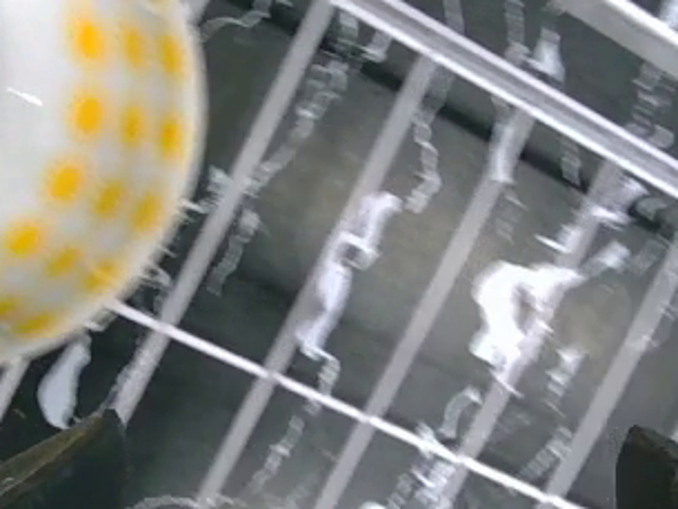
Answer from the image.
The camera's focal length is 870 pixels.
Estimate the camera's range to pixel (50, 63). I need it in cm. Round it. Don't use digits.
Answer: Fifteen centimetres
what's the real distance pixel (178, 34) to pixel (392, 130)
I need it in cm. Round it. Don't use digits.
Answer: Eight centimetres
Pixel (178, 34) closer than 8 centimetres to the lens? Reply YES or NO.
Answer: NO
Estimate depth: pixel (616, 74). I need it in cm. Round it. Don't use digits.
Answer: Twenty-six centimetres
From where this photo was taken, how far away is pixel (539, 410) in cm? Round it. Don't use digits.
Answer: Twenty-six centimetres
